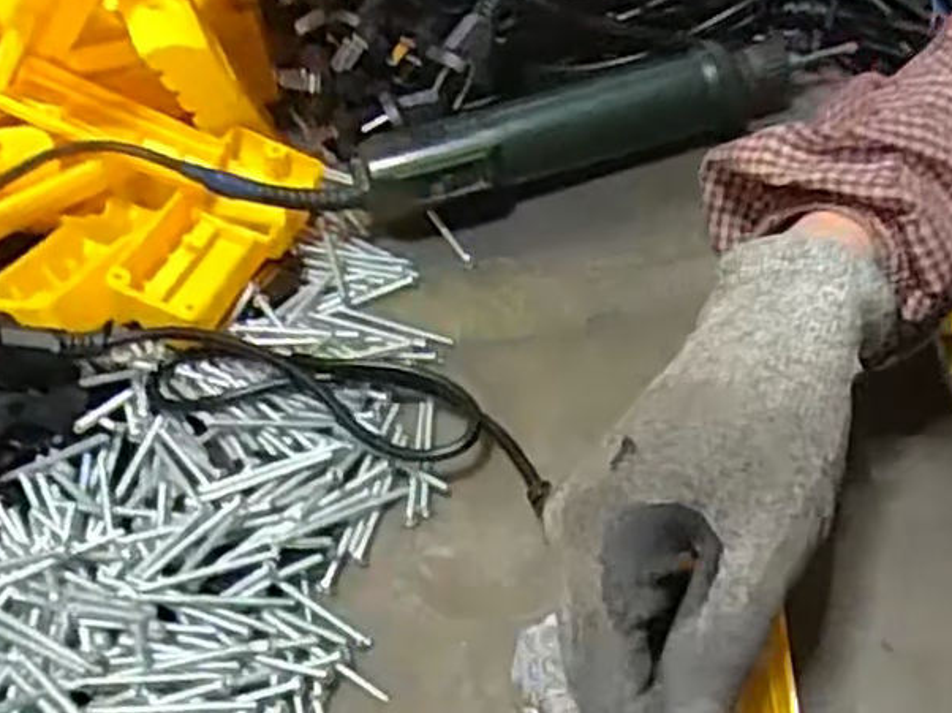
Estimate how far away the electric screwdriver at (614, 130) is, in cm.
51.0
